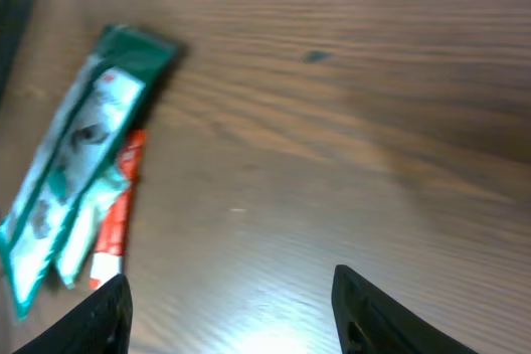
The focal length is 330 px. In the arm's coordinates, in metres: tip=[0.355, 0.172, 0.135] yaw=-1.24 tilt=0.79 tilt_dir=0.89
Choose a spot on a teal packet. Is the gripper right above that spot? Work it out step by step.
Teal packet: pixel (129, 59)
Going straight down, the gripper lands at: (324, 272)
Offset right in the image: about -0.166 m
Offset up in the image: about 0.193 m
Image right, in the arm's axes = (cos(yaw), sin(yaw)) = (cos(-1.24), sin(-1.24)) = (0.325, -0.946)
Image up, in the arm's axes = (-sin(yaw), cos(yaw)) = (0.946, 0.325)
Move = offset right * image right + offset up * image up = -0.166 * (0.325, -0.946) + 0.193 * (0.946, 0.325) = (0.129, 0.220) m
Goal = tip + move = (0.355, 0.172) + (0.129, 0.220) = (0.484, 0.392) m
Length of the move = sqrt(0.129^2 + 0.220^2) = 0.255 m
Lined up (within 0.02 m)? 0.255 >= 0.02, so no
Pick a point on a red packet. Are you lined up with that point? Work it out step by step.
Red packet: pixel (111, 241)
Going straight down, the gripper lands at: (324, 272)
Offset right in the image: about -0.191 m
Offset up in the image: about 0.021 m
Image right, in the arm's axes = (cos(yaw), sin(yaw)) = (cos(-1.24), sin(-1.24)) = (0.325, -0.946)
Image up, in the arm's axes = (-sin(yaw), cos(yaw)) = (0.946, 0.325)
Move = offset right * image right + offset up * image up = -0.191 * (0.325, -0.946) + 0.021 * (0.946, 0.325) = (-0.042, 0.188) m
Goal = tip + move = (0.355, 0.172) + (-0.042, 0.188) = (0.313, 0.360) m
Length of the move = sqrt((-0.042)^2 + 0.188^2) = 0.193 m
Lined up (within 0.02 m)? 0.193 >= 0.02, so no
